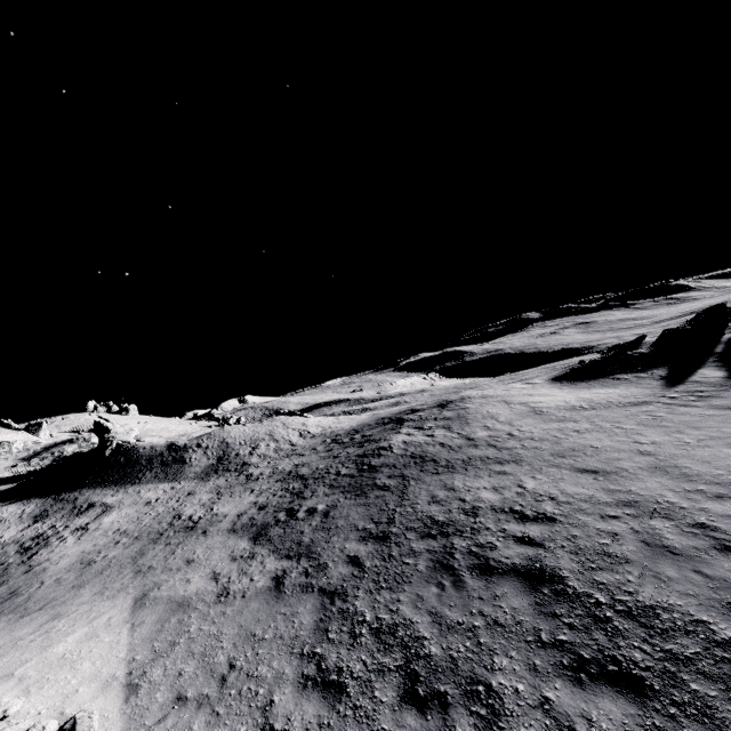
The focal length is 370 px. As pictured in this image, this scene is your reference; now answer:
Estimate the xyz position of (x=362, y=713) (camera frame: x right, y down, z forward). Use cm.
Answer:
(-4, 502, 527)

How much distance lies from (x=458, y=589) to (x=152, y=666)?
6.26 meters

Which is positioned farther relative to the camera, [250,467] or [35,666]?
[250,467]

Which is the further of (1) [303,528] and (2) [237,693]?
(1) [303,528]

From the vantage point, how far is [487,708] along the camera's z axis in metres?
4.88

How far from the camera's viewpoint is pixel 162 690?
21.7ft

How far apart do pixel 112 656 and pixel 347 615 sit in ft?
17.0

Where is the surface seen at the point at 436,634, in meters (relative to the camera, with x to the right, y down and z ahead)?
(1.22, 4.61, 6.27)

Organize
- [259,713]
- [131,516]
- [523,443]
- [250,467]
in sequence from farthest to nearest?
[250,467] > [131,516] > [523,443] > [259,713]

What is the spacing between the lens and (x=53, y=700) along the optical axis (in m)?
6.67

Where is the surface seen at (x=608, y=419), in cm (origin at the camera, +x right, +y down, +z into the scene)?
(1018, 228, 1533)

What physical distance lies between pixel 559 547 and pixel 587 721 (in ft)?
11.4

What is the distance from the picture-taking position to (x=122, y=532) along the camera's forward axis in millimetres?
17641

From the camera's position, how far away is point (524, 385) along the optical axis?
28359mm

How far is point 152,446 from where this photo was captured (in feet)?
109

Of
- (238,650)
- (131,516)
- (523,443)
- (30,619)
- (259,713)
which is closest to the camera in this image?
(259,713)

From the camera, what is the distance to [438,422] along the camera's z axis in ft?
67.4

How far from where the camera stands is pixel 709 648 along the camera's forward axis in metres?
4.87

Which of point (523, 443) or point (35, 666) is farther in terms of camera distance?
point (523, 443)

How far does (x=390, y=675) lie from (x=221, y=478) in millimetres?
21316

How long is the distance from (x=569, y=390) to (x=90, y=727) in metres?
25.7

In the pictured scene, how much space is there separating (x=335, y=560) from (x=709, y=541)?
779 cm

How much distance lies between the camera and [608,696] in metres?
4.64
